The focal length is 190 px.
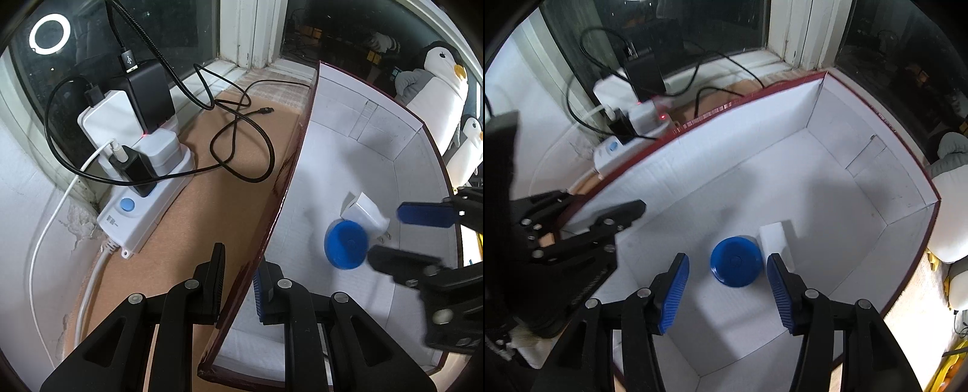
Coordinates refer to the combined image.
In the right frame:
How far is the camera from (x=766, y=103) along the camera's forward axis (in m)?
0.146

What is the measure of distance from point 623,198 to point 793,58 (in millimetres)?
417

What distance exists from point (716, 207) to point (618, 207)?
0.103 metres

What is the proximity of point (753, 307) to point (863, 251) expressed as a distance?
0.147 m

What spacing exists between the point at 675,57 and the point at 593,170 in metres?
0.226

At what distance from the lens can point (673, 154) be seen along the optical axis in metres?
0.131

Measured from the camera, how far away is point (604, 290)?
0.123m

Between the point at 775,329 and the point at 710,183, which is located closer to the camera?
the point at 775,329

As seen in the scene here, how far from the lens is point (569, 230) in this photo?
111mm

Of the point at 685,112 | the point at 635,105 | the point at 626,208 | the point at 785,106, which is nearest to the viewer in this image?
the point at 626,208

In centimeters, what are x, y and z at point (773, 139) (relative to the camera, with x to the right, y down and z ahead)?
(5.7, -8.5, 21.5)

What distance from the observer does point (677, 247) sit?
0.624 feet

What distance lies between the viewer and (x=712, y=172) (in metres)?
0.194

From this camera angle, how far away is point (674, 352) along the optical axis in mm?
145

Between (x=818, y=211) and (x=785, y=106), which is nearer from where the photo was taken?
(x=785, y=106)

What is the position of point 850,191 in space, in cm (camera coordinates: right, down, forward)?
(16.0, -2.1, 20.2)

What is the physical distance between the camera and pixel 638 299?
68 mm
